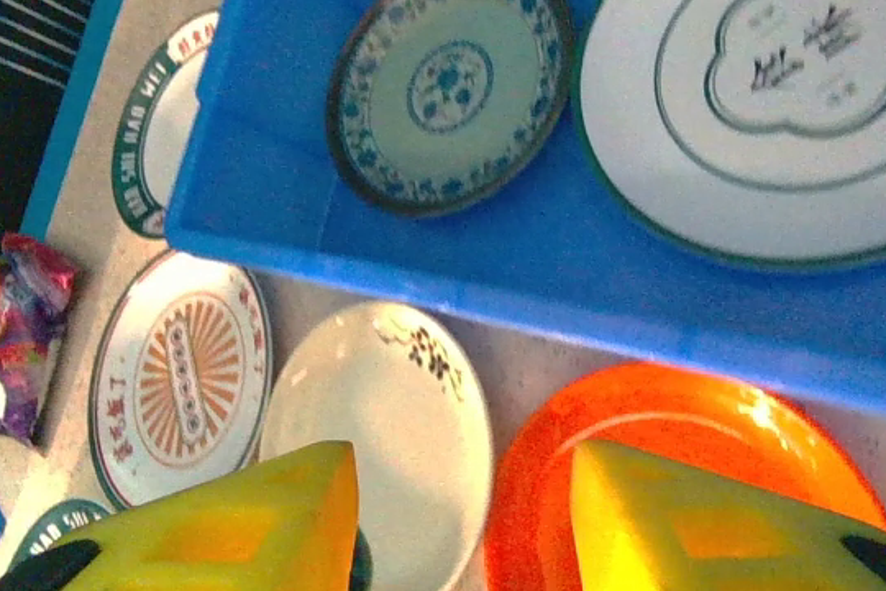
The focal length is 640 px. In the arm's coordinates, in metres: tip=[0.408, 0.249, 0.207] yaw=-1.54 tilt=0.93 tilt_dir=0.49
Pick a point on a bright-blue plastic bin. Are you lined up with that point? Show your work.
Bright-blue plastic bin: at (665, 288)
Going straight down, the gripper lands at: (708, 465)
Error right in the picture ≈ -0.010 m
Error up in the picture ≈ 0.070 m
Picture right, in the arm's axes = (cos(yaw), sin(yaw)) = (cos(-1.54), sin(-1.54)) = (0.031, -1.000)
Picture up, in the arm's axes = (-sin(yaw), cos(yaw)) = (1.000, 0.031)
Move = error right * picture right + error up * picture up = -0.010 * (0.031, -1.000) + 0.070 * (1.000, 0.031) = (0.070, 0.012) m
Target = tip + move = (0.408, 0.249) + (0.070, 0.012) = (0.478, 0.261) m
Length of the move = sqrt(0.070^2 + 0.012^2) = 0.071 m
Lined up (within 0.02 m)? 0.071 >= 0.02, so no
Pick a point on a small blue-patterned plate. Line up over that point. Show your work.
Small blue-patterned plate: at (452, 82)
Going straight down, the gripper lands at: (708, 465)
Error right in the picture ≈ -0.106 m
Error up in the picture ≈ 0.196 m
Picture right, in the arm's axes = (cos(yaw), sin(yaw)) = (cos(-1.54), sin(-1.54)) = (0.031, -1.000)
Picture up, in the arm's axes = (-sin(yaw), cos(yaw)) = (1.000, 0.031)
Move = error right * picture right + error up * picture up = -0.106 * (0.031, -1.000) + 0.196 * (1.000, 0.031) = (0.193, 0.112) m
Target = tip + move = (0.408, 0.249) + (0.193, 0.112) = (0.601, 0.361) m
Length of the move = sqrt(0.193^2 + 0.112^2) = 0.223 m
Lined up before the move (within 0.02 m)? 0.223 >= 0.02, so no
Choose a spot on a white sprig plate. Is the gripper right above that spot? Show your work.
White sprig plate: at (402, 427)
Going straight down, the gripper lands at: (708, 465)
Error right in the picture ≈ -0.149 m
Error up in the picture ≈ 0.019 m
Picture right, in the arm's axes = (cos(yaw), sin(yaw)) = (cos(-1.54), sin(-1.54)) = (0.031, -1.000)
Picture up, in the arm's axes = (-sin(yaw), cos(yaw)) = (1.000, 0.031)
Move = error right * picture right + error up * picture up = -0.149 * (0.031, -1.000) + 0.019 * (1.000, 0.031) = (0.014, 0.150) m
Target = tip + move = (0.408, 0.249) + (0.014, 0.150) = (0.422, 0.399) m
Length of the move = sqrt(0.014^2 + 0.150^2) = 0.151 m
Lined up (within 0.02 m)? 0.151 >= 0.02, so no
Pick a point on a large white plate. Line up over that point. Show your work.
Large white plate: at (780, 50)
Going straight down, the gripper lands at: (708, 465)
Error right in the picture ≈ 0.051 m
Error up in the picture ≈ 0.159 m
Picture right, in the arm's axes = (cos(yaw), sin(yaw)) = (cos(-1.54), sin(-1.54)) = (0.031, -1.000)
Picture up, in the arm's axes = (-sin(yaw), cos(yaw)) = (1.000, 0.031)
Move = error right * picture right + error up * picture up = 0.051 * (0.031, -1.000) + 0.159 * (1.000, 0.031) = (0.161, -0.046) m
Target = tip + move = (0.408, 0.249) + (0.161, -0.046) = (0.569, 0.203) m
Length of the move = sqrt(0.161^2 + (-0.046)^2) = 0.167 m
Lined up before the move (within 0.02 m)? 0.167 >= 0.02, so no
